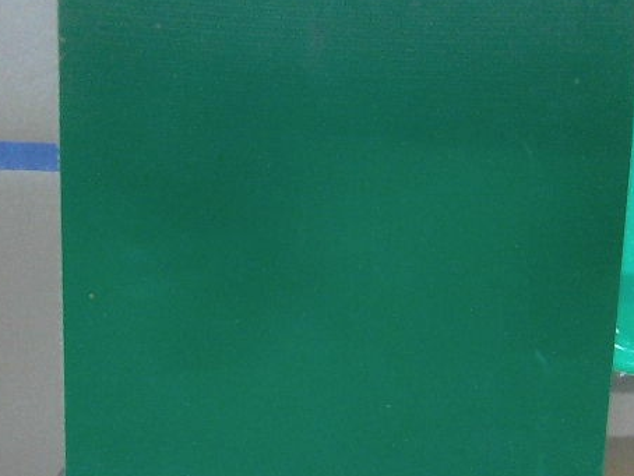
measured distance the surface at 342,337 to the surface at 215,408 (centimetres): 4
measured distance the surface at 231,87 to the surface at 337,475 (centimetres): 11
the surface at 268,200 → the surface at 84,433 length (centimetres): 8
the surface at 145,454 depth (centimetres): 17
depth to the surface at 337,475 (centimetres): 18
